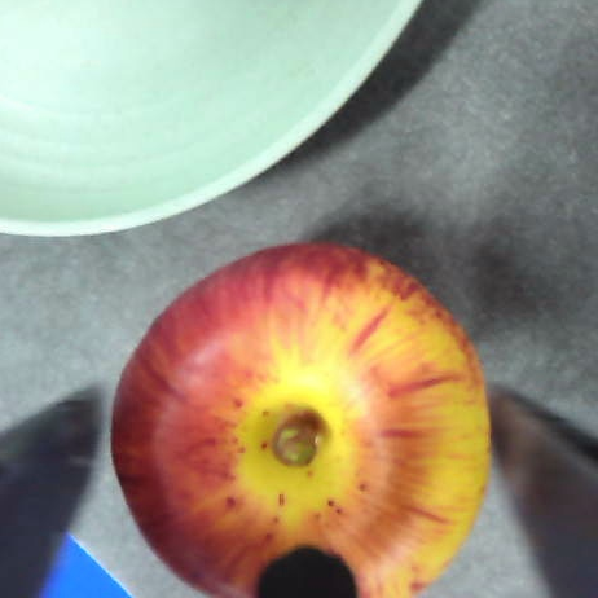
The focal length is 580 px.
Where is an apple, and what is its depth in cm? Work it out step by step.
Position in the image: (300, 403)
Opposite edges: (113, 420), (487, 420)
Size in the image = 487 - 113 = 374 px
Actual size ~ 6.4 cm
Depth = focal length * actual size / size in the image = 580 * 6.4 / 374 = 9.9 cm
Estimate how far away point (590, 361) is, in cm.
14.6
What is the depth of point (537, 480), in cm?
11.1
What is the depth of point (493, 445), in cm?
12.8
